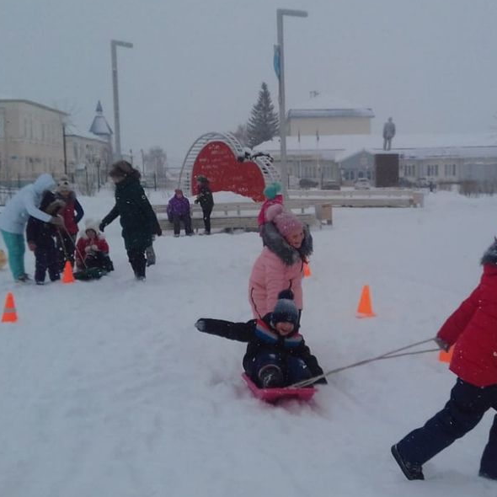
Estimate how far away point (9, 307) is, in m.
8.492
